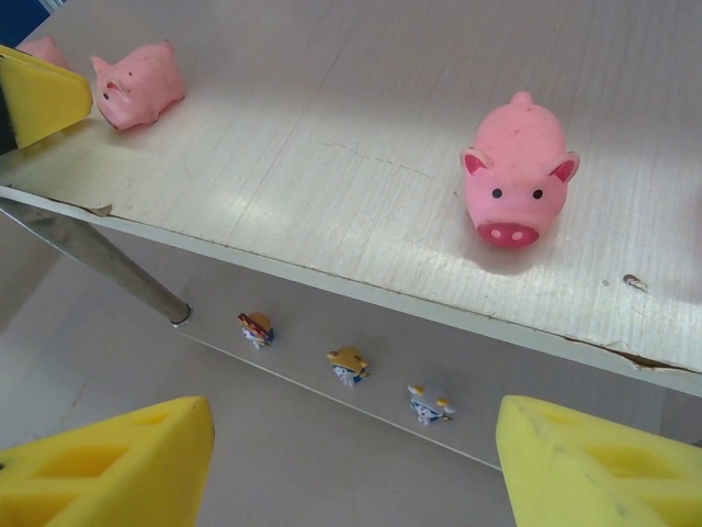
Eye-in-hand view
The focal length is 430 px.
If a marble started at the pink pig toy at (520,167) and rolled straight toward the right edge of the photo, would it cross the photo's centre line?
No
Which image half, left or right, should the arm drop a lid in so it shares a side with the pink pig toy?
Right
